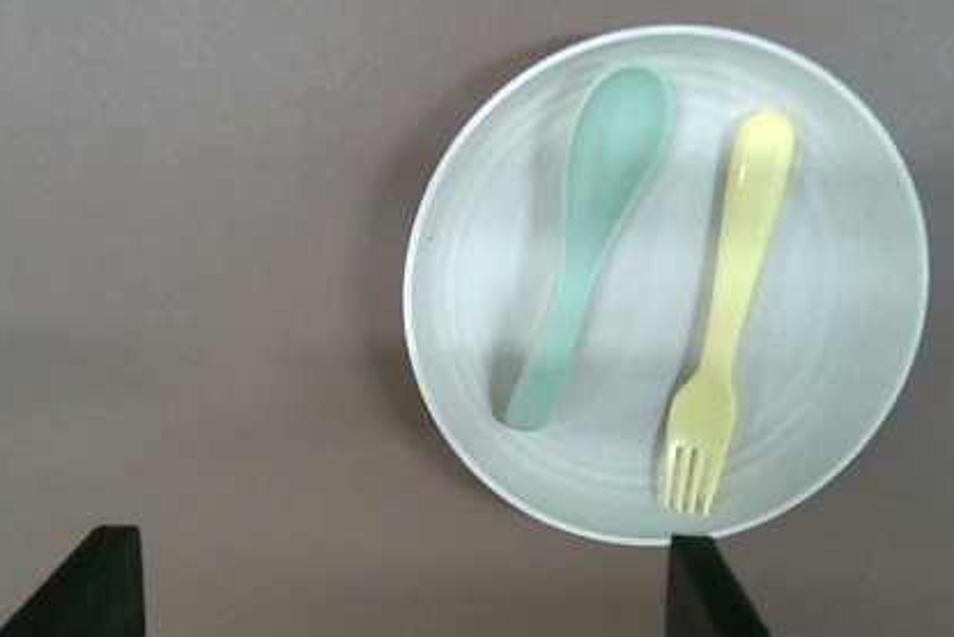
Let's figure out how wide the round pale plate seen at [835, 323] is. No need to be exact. 20 cm.
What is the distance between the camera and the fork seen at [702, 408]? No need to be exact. 36 cm.
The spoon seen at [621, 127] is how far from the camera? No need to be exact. 33 cm.
